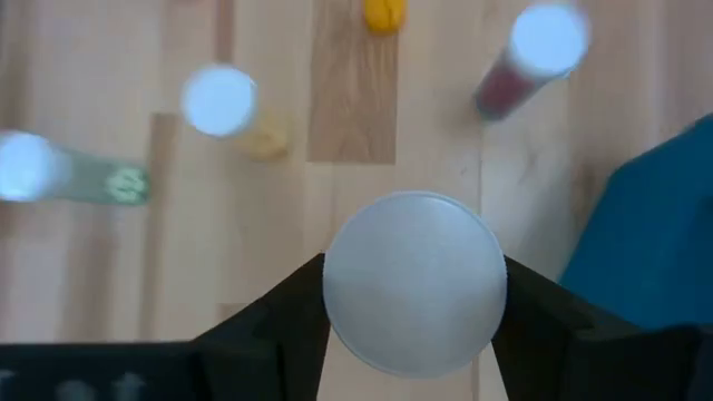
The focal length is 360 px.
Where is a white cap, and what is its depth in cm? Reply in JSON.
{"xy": [417, 276], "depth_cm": 9.1}
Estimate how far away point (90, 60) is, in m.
0.205
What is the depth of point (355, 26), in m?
0.197
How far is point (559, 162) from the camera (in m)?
0.184
